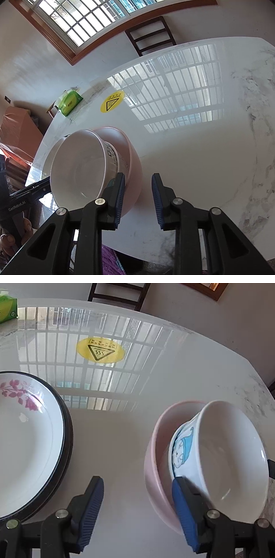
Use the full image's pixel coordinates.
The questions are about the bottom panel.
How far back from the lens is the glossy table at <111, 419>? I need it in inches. 9.3 inches
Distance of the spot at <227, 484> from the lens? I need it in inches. 6.4 inches
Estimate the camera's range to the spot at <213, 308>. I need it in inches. 40.7 inches
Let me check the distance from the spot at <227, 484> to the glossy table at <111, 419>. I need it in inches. 6.6 inches
